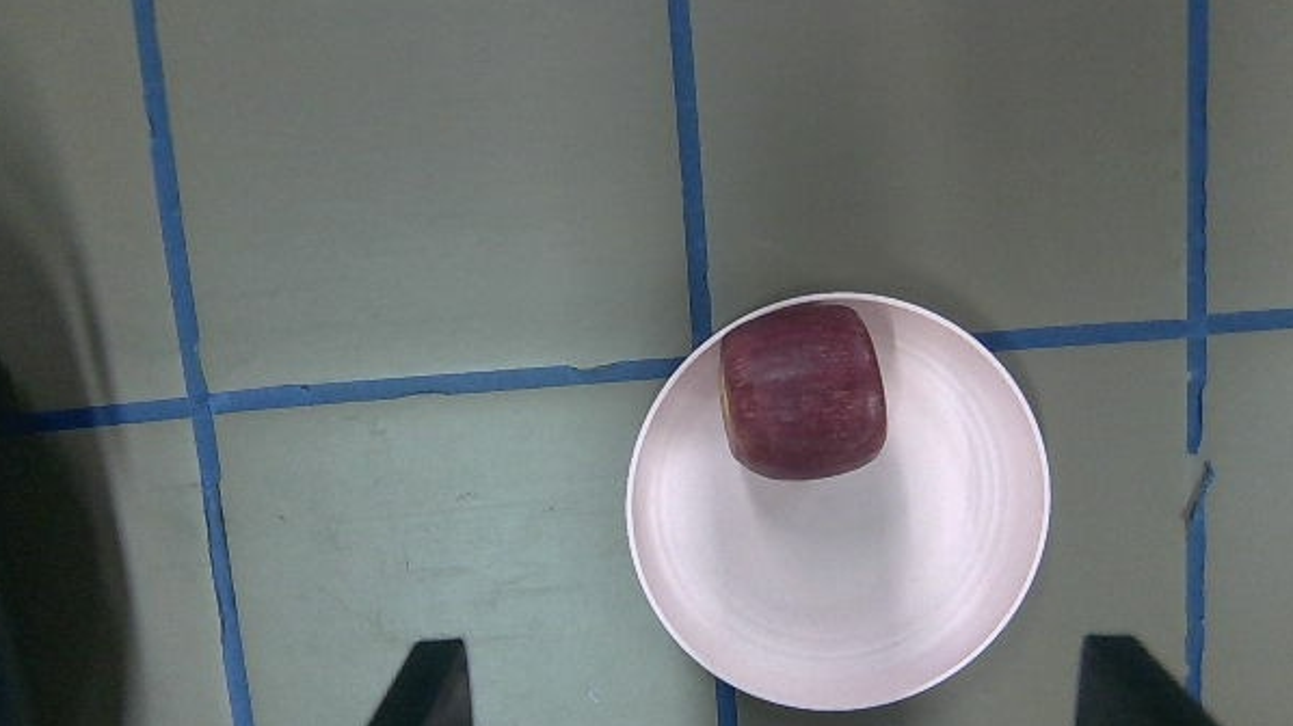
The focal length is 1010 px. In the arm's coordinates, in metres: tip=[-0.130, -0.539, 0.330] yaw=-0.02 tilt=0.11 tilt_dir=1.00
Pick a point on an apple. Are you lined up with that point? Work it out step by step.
Apple: at (803, 407)
Going straight down, the gripper lands at: (702, 425)
Gap right in the picture ≈ 0.038 m
Gap up in the picture ≈ 0.014 m
Picture right, in the arm's axes = (cos(yaw), sin(yaw)) = (cos(-0.02), sin(-0.02)) = (1.000, -0.020)
Picture up, in the arm's axes = (-sin(yaw), cos(yaw)) = (0.020, 1.000)
Move = gap right × picture right + gap up × picture up = 0.038 × (1.000, -0.020) + 0.014 × (0.020, 1.000) = (0.038, 0.013) m
Target = tip + move = (-0.130, -0.539) + (0.038, 0.013) = (-0.092, -0.526) m
Length of the move = √(0.038² + 0.013²) = 0.040 m
Lined up (within 0.02 m)? 0.040 ≥ 0.02, so no
